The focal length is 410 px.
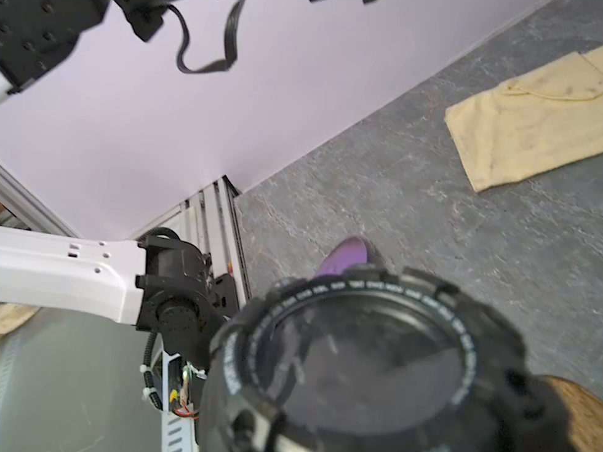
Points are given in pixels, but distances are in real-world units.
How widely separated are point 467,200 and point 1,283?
441 mm

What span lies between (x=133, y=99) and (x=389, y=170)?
1.157 ft

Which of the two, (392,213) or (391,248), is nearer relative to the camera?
(391,248)

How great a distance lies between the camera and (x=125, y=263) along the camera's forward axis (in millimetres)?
350

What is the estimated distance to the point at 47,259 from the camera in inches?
12.04

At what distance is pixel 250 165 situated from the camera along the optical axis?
0.669m

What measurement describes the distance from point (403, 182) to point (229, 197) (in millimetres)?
266

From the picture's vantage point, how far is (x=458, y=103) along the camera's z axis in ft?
1.852

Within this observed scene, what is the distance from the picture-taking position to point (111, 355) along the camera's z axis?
53.6 centimetres

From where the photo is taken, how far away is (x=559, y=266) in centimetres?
38.9

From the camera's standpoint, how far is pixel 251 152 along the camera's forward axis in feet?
2.159

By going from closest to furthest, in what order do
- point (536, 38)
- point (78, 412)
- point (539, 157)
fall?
point (539, 157), point (78, 412), point (536, 38)

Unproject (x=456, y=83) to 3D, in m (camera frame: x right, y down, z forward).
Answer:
(0.182, -0.163, 0.588)

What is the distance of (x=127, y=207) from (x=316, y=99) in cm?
34.4

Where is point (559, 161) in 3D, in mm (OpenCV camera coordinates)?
(224, -52, 447)

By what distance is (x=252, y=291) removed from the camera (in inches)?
19.91

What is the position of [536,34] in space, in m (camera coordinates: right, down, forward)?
(0.264, -0.208, 0.582)

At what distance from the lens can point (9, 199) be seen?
0.584 metres

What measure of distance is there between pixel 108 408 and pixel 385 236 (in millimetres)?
386

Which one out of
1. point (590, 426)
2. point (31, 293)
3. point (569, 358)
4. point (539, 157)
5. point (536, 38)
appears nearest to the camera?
point (590, 426)

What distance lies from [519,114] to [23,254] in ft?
1.643

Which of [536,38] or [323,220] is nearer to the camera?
[323,220]

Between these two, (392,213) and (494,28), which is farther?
(494,28)
